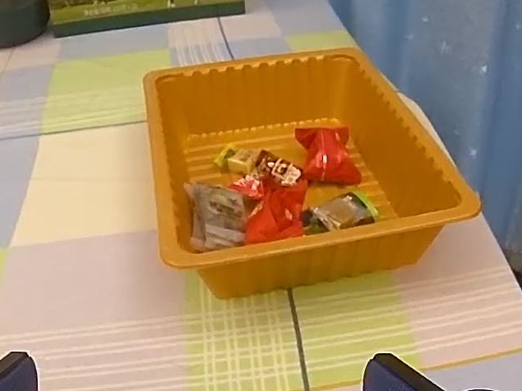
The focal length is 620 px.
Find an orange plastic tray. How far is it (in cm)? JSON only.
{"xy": [254, 104], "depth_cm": 59.3}
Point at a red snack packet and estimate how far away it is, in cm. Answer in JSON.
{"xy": [327, 156], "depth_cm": 51.5}
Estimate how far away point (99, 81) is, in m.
0.715
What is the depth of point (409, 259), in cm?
43.2
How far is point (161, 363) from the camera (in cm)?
39.6
